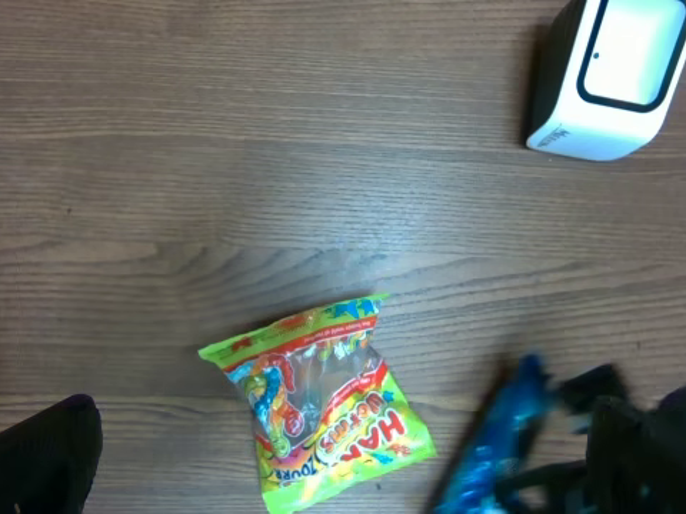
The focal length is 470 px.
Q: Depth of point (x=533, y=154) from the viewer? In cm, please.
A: roughly 41.4 cm
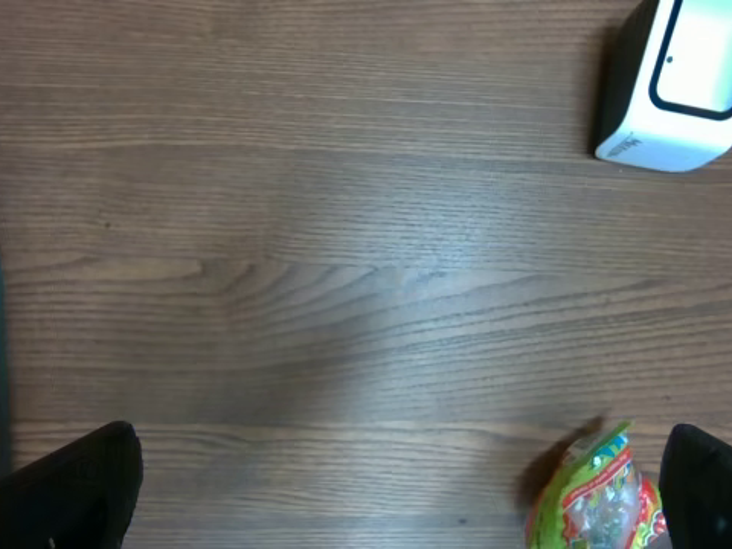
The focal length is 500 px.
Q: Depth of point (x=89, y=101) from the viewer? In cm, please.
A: roughly 38.2 cm
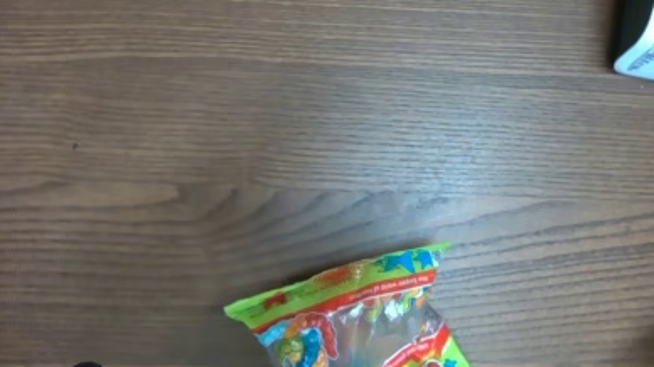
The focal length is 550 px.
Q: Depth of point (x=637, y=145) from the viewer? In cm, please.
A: roughly 38.8 cm
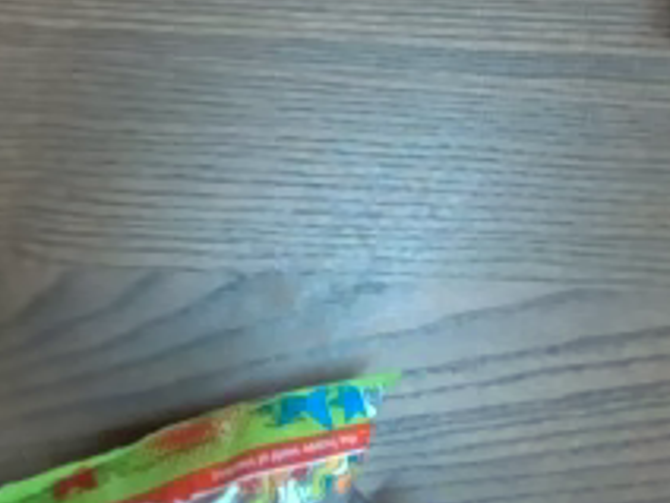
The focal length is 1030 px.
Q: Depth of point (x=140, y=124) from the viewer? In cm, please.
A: roughly 38.6 cm
